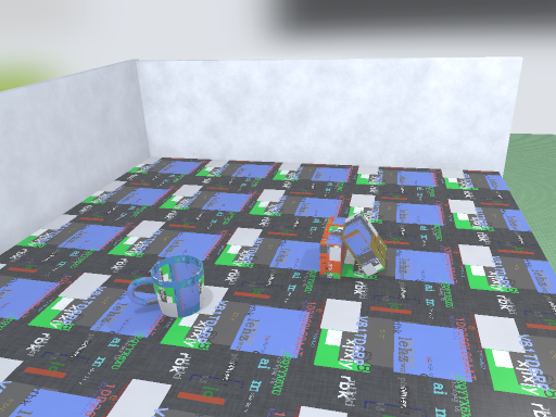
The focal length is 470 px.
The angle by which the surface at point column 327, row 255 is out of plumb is 0°.
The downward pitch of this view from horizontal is 24°.
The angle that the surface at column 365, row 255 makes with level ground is 90°.
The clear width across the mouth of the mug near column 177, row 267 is 0.074 m.
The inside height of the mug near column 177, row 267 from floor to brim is 0.064 m.
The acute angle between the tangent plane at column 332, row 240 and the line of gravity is 88°.
